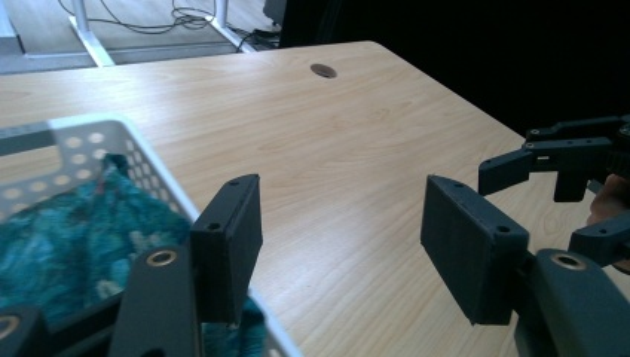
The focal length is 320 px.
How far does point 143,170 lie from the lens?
0.765ft

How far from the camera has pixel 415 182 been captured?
40.5cm

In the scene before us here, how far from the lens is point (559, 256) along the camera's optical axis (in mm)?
64

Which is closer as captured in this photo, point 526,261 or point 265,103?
point 526,261

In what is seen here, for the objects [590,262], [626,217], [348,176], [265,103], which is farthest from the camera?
[265,103]

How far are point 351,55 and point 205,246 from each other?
25.16 inches

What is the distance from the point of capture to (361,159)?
40.6cm

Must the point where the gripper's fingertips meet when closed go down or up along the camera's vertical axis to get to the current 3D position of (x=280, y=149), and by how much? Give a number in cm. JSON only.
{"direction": "up", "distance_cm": 4.0}

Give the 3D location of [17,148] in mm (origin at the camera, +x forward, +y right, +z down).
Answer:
(205, -190, -19)

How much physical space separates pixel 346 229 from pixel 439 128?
300 millimetres

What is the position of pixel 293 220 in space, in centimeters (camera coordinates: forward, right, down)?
(30.8, -1.9, 4.1)

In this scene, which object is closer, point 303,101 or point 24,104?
point 24,104

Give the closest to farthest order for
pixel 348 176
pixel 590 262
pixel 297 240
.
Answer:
1. pixel 590 262
2. pixel 297 240
3. pixel 348 176

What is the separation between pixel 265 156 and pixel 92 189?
174 mm

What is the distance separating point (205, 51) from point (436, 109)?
1.542 metres

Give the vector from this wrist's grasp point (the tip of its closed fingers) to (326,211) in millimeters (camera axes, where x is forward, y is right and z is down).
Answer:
(216, 2, 28)

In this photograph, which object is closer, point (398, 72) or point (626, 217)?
point (626, 217)

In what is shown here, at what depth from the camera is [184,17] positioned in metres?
1.988

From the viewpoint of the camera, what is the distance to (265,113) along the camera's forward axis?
422mm

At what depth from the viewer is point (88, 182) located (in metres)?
0.238

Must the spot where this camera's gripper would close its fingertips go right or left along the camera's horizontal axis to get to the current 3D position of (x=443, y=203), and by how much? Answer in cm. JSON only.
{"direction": "right", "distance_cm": 2.5}

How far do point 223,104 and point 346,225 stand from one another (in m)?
0.223

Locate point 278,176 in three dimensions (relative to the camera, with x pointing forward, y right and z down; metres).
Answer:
(0.346, -0.037, -0.002)

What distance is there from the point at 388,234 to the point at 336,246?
2.47 inches

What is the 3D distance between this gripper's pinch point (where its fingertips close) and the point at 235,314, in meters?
0.054

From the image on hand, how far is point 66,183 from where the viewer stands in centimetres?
23.9

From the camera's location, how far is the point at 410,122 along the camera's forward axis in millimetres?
512
